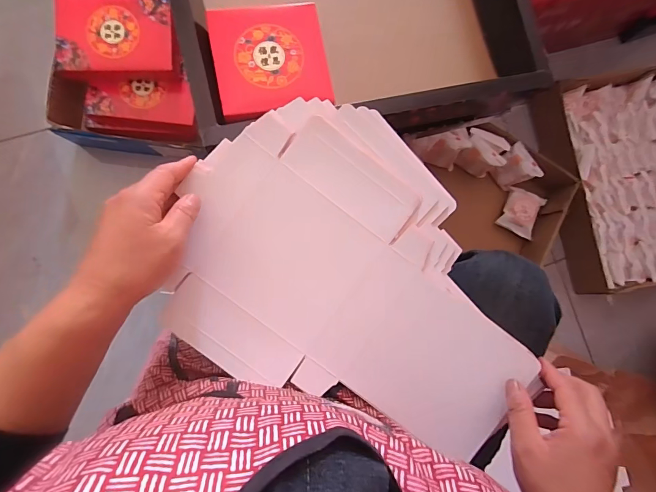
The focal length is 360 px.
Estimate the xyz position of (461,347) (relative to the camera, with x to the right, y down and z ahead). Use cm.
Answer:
(12.7, 9.6, 34.7)

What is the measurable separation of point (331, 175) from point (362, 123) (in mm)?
57

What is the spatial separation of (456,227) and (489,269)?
21.72 inches

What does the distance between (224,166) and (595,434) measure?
36.6cm

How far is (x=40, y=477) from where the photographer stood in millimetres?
151

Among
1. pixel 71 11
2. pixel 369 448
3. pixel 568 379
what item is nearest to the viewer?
pixel 369 448

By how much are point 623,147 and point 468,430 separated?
0.760m

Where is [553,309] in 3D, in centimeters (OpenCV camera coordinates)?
(22.7, 6.4, 36.8)

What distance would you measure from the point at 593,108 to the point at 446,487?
0.891 meters

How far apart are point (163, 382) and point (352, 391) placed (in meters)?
0.182

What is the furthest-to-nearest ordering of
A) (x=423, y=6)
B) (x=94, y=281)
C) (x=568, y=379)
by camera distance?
1. (x=423, y=6)
2. (x=568, y=379)
3. (x=94, y=281)

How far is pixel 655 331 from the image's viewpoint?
0.899m

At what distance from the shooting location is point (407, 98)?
0.432 m

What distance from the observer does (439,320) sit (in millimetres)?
350

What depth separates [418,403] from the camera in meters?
0.343

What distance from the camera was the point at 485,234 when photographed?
84.9 cm

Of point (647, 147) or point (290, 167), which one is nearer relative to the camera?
point (290, 167)

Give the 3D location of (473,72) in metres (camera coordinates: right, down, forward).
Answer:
(0.209, -0.249, 0.525)

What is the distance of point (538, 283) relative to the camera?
1.181ft

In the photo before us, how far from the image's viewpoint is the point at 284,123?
329 millimetres

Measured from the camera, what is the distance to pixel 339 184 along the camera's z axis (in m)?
0.341

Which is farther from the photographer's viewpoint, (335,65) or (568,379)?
(335,65)
